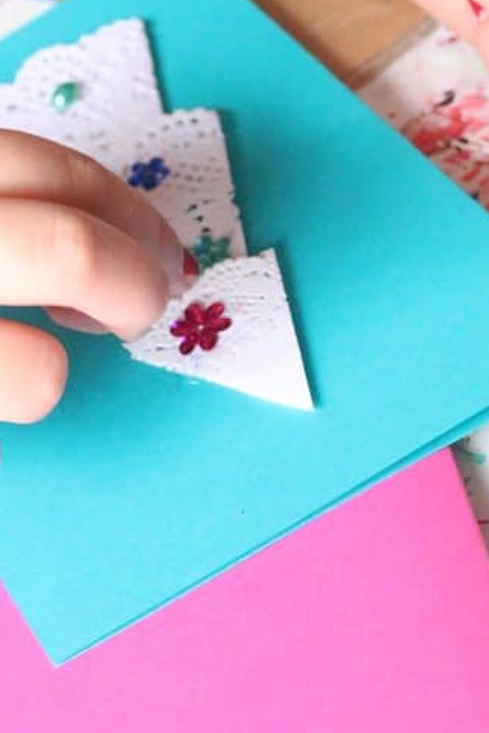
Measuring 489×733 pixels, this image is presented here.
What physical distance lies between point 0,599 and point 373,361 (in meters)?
0.15

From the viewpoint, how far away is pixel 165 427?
1.33 ft

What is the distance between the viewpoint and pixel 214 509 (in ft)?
1.26

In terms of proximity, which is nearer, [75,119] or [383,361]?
[383,361]

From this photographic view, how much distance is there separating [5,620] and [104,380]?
0.09 meters

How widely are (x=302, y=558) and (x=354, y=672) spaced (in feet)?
0.13

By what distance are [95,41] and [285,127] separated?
11cm

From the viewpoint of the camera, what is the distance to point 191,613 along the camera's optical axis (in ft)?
1.21

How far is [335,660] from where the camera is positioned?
0.35 m

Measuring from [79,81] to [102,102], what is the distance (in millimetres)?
21

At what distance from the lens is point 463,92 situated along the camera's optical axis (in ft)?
1.60

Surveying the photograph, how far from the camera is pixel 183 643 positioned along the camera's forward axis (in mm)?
366

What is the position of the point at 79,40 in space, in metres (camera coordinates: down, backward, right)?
(-0.15, -0.54, -0.08)

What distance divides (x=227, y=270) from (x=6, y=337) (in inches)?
4.6

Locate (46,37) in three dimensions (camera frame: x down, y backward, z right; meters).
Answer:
(-0.16, -0.55, -0.10)

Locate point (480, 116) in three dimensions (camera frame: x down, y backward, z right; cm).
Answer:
(-10, -48, 10)

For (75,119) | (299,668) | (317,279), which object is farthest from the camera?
(75,119)

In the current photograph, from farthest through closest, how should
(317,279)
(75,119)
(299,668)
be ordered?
(75,119) → (317,279) → (299,668)

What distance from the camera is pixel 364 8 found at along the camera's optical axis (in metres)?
0.53

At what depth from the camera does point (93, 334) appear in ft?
1.41

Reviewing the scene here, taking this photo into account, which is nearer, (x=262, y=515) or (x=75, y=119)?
(x=262, y=515)

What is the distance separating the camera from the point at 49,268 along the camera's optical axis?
33 cm
